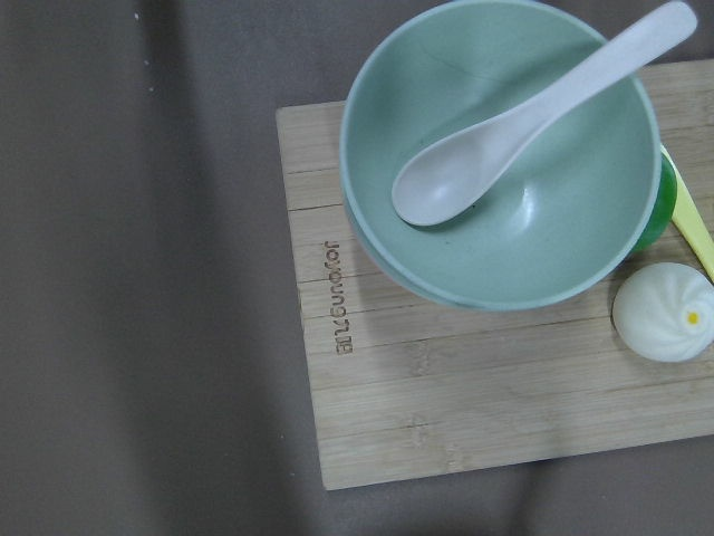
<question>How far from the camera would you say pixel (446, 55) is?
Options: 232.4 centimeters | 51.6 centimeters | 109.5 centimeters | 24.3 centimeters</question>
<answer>24.3 centimeters</answer>
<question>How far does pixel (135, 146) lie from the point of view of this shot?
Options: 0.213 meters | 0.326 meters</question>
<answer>0.326 meters</answer>
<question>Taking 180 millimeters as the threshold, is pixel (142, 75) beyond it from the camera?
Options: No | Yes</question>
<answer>Yes</answer>
